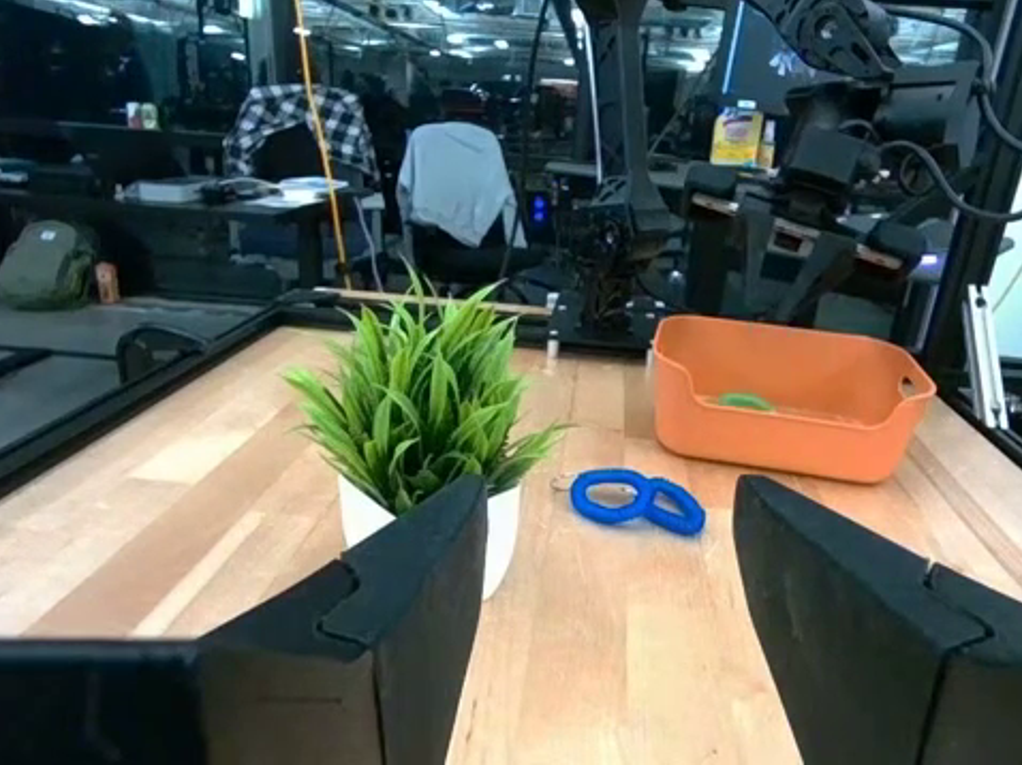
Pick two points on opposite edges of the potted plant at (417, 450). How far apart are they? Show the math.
Real span ≈ 8.7 cm
Edge pixels: (341, 485), (518, 405)
Apparent span = √((518 - 341)² + (485 - 405)²) = 194 px
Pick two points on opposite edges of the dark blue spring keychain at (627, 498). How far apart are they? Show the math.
Real span ≈ 8.8 cm
Edge pixels: (570, 490), (702, 509)
Apparent span = √((702 - 570)² + (509 - 490)²) = 133 px
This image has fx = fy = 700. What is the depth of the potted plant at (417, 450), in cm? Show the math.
Depth = focal length × real span / apparent span = 700 × 8.7 / 194 = 31.4 cm
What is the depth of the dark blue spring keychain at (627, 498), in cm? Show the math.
Depth = focal length × real span / apparent span = 700 × 8.8 / 133 = 46.3 cm
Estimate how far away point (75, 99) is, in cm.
283.8
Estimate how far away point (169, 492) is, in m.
0.44
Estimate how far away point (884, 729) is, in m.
0.07
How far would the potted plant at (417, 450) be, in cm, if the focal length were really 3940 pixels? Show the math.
Depth = focal length × real span / apparent span = 3940 × 8.7 / 194 = 176.7 cm
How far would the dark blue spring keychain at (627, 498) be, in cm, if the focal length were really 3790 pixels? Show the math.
Depth = focal length × real span / apparent span = 3790 × 8.8 / 133 = 250.8 cm
